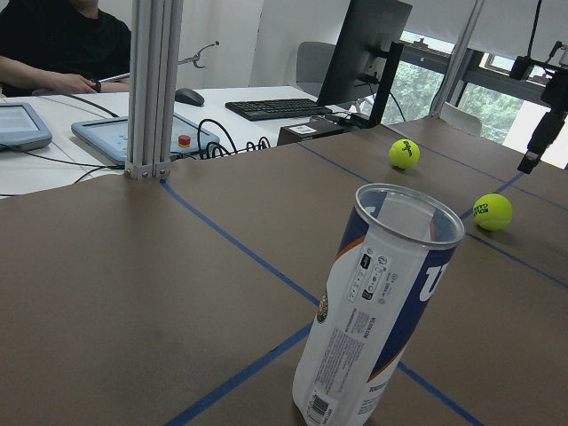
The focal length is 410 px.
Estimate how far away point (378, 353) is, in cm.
29.5
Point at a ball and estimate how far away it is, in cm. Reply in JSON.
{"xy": [492, 209], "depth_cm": 77.2}
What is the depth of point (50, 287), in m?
0.433
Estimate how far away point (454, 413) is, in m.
0.407
